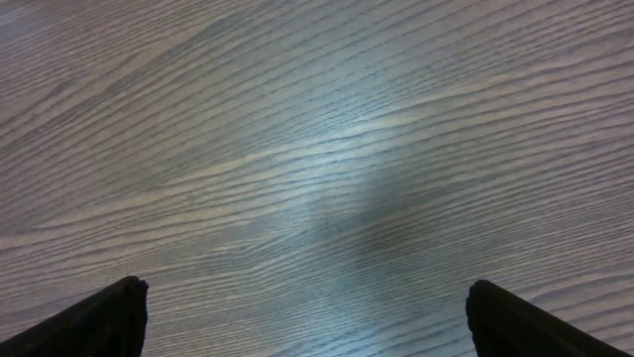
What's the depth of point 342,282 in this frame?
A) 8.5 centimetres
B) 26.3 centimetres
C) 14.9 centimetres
B)
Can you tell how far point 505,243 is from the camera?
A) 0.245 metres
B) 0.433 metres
A)
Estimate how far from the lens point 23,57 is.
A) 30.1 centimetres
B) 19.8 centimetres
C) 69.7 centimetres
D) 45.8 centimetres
A)
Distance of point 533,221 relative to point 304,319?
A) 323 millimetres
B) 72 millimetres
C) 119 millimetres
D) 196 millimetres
D)
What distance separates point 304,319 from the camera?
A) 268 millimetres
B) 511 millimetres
A)
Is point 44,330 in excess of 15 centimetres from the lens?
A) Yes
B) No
B)
